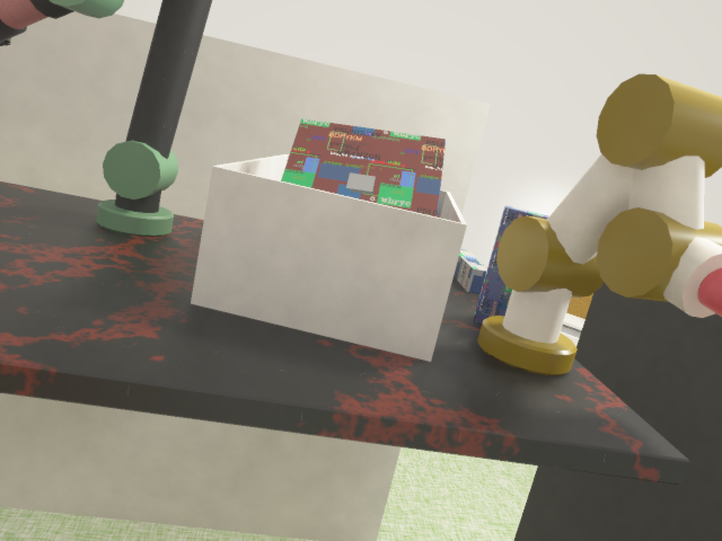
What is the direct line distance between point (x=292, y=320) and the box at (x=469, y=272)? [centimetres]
48.1 centimetres
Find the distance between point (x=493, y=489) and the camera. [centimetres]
219.3 centimetres
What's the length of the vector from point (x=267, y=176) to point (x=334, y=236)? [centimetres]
30.4 centimetres
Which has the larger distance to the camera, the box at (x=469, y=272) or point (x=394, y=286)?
the box at (x=469, y=272)
